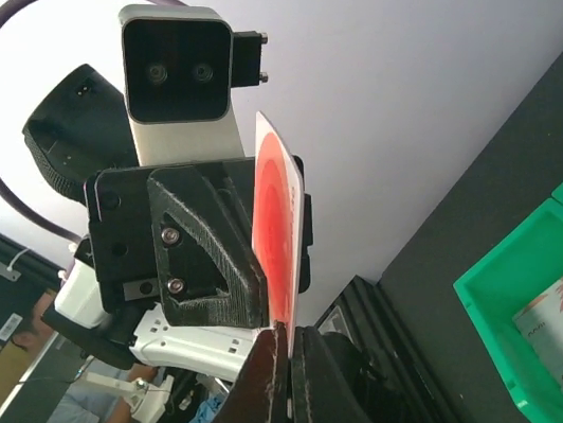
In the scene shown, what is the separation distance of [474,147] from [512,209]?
0.223 m

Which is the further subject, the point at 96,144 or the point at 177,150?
the point at 96,144

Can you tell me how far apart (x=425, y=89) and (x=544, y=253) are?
15.20 inches

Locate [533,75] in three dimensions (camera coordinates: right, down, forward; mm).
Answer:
(417, -224, 678)

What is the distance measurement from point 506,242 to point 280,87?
16.60 inches

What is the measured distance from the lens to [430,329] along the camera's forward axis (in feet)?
1.734

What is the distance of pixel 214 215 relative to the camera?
13.8 cm

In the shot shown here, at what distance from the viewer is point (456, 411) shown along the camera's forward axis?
42.2cm

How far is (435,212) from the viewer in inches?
26.44

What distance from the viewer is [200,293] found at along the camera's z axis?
0.529 ft

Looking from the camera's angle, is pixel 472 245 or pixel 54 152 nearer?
pixel 54 152

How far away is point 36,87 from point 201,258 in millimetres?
632

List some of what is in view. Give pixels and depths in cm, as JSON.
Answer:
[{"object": "green bin", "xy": [504, 272], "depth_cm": 39.1}]

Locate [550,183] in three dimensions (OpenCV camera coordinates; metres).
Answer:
(0.318, -0.033, 0.487)

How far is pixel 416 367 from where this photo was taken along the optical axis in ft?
1.678

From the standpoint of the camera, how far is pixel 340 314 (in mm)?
730

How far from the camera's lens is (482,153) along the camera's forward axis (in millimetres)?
650

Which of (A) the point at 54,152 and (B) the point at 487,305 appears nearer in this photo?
(A) the point at 54,152
